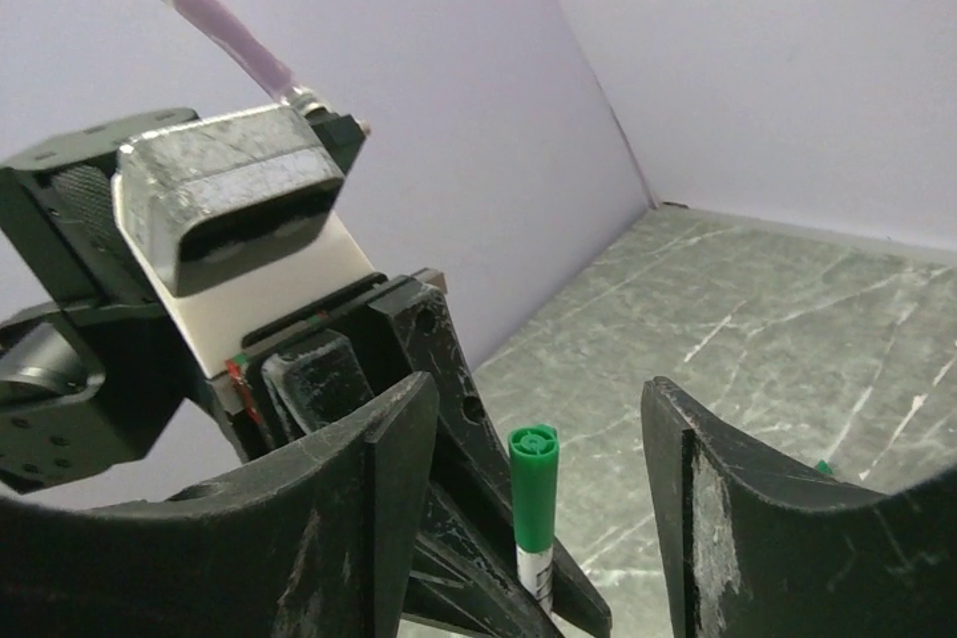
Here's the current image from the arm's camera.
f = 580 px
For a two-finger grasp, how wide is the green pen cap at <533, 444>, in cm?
About 1.1cm, judging by the image.
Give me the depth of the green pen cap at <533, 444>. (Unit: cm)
It's roughly 13.6cm from the lens.
